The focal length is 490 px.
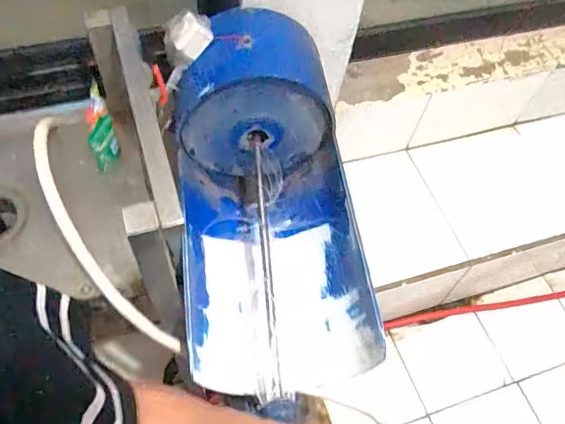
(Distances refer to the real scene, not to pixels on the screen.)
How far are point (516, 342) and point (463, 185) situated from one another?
51.7cm

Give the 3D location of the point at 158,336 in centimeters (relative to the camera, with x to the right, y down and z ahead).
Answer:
(-19.8, 19.8, 76.8)

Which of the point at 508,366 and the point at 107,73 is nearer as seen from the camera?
the point at 107,73

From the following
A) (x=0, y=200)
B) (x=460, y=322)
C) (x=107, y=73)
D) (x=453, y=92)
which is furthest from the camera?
(x=460, y=322)

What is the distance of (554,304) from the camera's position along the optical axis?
5.308 feet

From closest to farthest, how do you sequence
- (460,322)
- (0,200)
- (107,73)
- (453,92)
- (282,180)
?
1. (0,200)
2. (107,73)
3. (282,180)
4. (453,92)
5. (460,322)

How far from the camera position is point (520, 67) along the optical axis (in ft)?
4.67

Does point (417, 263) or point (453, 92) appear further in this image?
point (417, 263)

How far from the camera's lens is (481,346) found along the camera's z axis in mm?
1527

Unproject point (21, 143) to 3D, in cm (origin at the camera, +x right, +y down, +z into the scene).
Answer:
(-51.1, -13.4, 93.7)

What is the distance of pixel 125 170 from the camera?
870 mm

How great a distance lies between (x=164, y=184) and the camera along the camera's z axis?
0.86 meters

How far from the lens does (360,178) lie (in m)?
1.53

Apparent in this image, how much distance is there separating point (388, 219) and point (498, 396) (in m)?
0.61

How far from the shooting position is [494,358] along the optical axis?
1.50 m

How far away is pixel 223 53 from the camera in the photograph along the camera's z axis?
0.83m

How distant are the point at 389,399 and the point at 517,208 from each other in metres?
0.82

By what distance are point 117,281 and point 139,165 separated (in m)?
0.21

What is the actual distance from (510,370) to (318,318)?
0.92 m

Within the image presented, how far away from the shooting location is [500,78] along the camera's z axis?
4.567ft

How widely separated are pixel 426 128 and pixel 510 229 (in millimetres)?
532

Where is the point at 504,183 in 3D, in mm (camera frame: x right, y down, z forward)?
(758, -98, 1690)

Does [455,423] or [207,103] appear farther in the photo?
[455,423]
